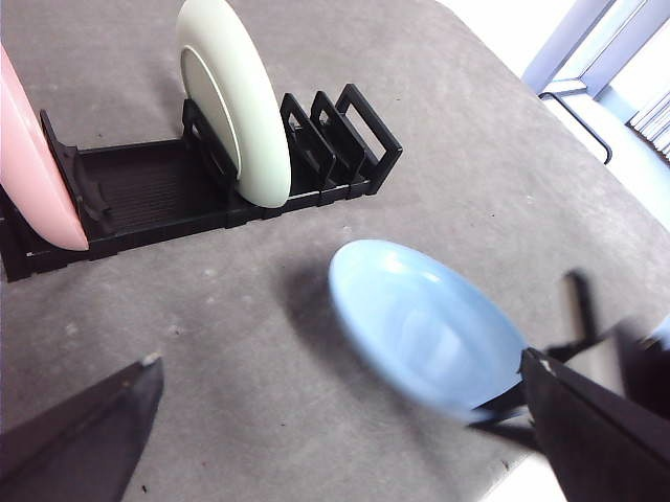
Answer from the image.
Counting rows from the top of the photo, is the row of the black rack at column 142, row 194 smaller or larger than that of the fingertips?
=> Smaller.
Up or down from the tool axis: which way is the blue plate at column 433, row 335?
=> Down.
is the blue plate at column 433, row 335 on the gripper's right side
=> Yes.
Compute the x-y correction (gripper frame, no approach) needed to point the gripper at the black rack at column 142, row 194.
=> 20.1 cm left / 4.2 cm down.
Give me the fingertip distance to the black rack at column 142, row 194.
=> 41.5 cm.
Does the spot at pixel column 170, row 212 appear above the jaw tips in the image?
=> Yes.
